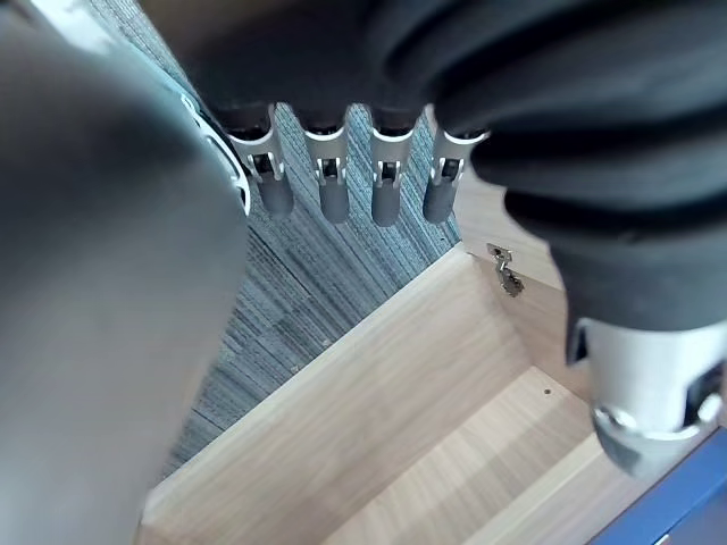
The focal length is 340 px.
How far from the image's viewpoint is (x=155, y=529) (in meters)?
0.64

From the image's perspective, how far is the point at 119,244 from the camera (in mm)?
115

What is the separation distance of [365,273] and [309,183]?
20.3 centimetres

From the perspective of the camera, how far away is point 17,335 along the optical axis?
86 millimetres

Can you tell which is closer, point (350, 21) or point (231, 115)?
point (350, 21)

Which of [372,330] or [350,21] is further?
[372,330]

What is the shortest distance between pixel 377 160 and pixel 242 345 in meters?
0.60

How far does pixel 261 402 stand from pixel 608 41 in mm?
765

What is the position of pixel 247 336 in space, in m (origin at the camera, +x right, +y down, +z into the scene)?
(-0.241, 0.103, 0.652)

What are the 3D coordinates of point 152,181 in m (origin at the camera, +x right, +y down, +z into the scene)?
(-0.085, -0.039, 0.133)

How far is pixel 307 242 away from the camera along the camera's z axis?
635 mm

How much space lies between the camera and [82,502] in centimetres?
10.0

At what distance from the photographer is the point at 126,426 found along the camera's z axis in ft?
0.39

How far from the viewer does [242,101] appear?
0.07 meters

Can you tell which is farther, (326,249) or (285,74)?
(326,249)

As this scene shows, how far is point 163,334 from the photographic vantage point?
13.2 cm

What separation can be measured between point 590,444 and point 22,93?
17.89 inches

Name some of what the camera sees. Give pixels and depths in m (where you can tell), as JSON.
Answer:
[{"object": "carpet", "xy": [294, 285], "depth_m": 0.651}, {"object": "open cabinet", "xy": [432, 386]}]
